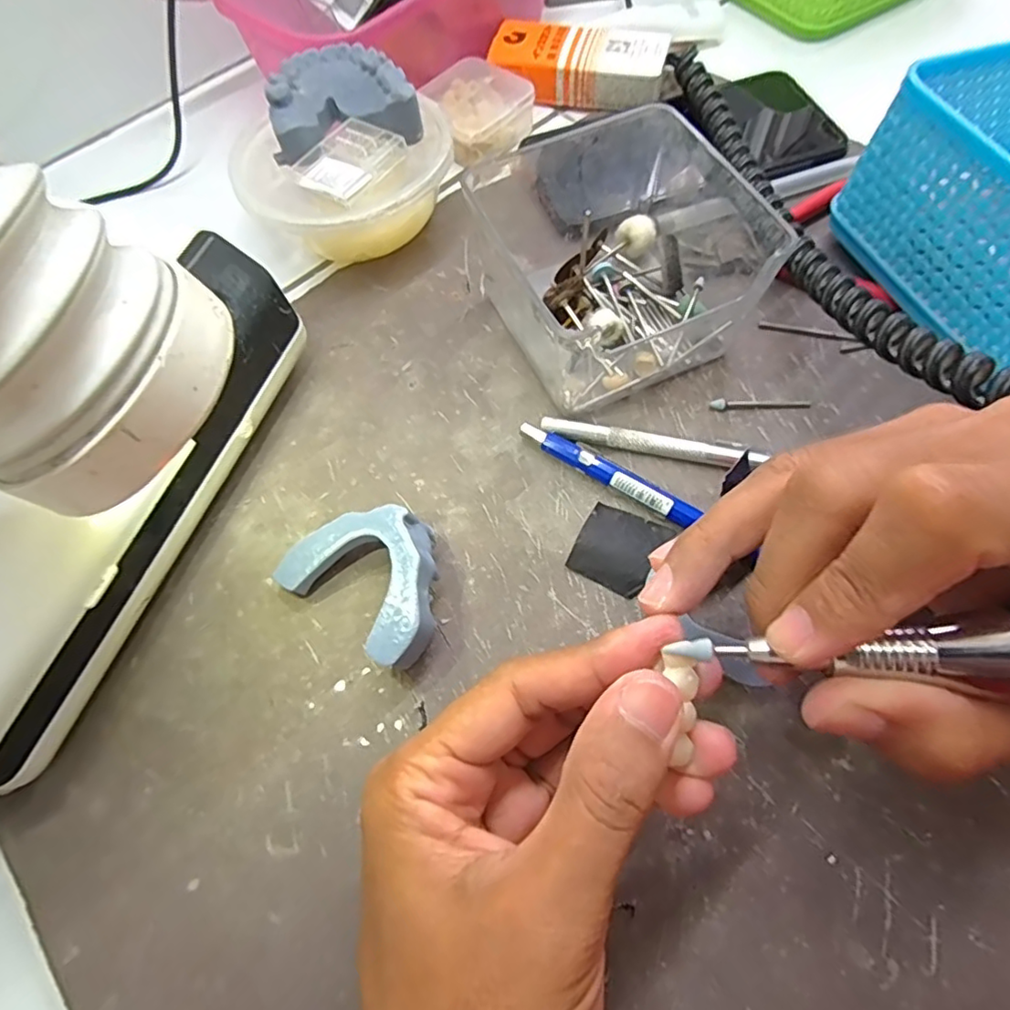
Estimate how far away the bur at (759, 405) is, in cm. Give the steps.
Endpoints: (709, 405), (811, 405)
Actual size ≈ 4.4 cm
Size in the image = 811 - 709 = 102 px
Focal length ≈ 590 px
Depth = focal length * actual size / size in the image = 590 * 4.4 / 102 = 25.5 cm
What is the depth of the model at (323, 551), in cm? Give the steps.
Endpoints: (293, 545), (424, 652)
Actual size ≈ 6.2 cm
Size in the image = sqrt((424 - 293)^2 + (652 - 545)^2) = 169 px
Depth = focal length * actual size / size in the image = 590 * 6.2 / 169 = 21.6 cm
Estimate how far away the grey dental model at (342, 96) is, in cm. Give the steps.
Endpoints: (268, 113), (415, 88)
Actual size ≈ 6.9 cm
Size in the image = sqrt((415 - 268)^2 + (113 - 88)^2) = 149 px
Depth = focal length * actual size / size in the image = 590 * 6.9 / 149 = 27.3 cm
